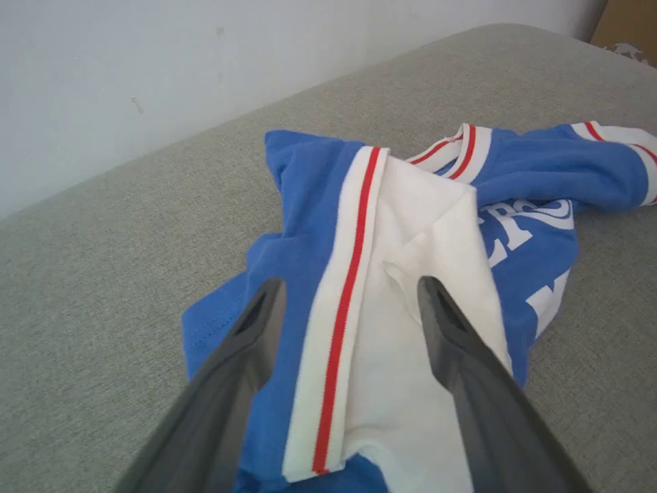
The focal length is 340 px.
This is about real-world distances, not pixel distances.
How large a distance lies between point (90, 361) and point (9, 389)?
0.139 feet

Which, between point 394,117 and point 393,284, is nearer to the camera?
point 393,284

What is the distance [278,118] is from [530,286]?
26.8 cm

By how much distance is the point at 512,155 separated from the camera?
212 mm

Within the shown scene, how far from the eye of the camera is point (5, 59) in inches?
13.12

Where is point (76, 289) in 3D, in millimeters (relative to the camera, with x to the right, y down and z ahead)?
(-152, 26, 217)

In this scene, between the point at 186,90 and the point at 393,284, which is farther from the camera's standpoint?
the point at 186,90

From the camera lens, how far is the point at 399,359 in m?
0.134

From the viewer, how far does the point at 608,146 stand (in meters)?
0.194

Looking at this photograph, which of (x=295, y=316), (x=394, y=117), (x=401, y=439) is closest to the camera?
(x=401, y=439)

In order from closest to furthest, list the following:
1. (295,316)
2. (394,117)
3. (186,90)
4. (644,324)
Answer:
(295,316) → (644,324) → (394,117) → (186,90)

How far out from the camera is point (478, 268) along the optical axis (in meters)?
0.142

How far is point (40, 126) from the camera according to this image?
387 mm

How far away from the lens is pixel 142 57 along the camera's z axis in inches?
15.20

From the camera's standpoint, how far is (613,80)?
0.331m

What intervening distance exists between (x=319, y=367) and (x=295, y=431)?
2.3 centimetres

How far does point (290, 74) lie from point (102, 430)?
0.457m

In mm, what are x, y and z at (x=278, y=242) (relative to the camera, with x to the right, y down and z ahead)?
(-24, -2, 170)

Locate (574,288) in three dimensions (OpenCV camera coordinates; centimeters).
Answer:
(14.4, 2.5, 18.5)

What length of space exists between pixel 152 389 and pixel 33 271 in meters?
0.134

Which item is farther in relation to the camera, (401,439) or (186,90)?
(186,90)

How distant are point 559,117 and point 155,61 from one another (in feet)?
1.419

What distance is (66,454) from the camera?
158 millimetres
